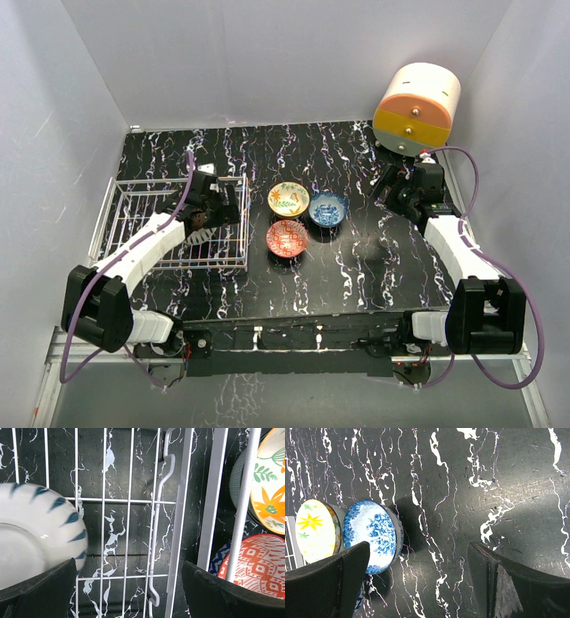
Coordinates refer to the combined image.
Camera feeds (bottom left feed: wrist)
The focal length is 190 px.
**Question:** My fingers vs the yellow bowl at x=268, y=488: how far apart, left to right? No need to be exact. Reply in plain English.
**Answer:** Just about 180 mm right.

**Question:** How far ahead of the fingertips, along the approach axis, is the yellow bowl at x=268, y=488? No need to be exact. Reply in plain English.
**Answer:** Roughly 125 mm.

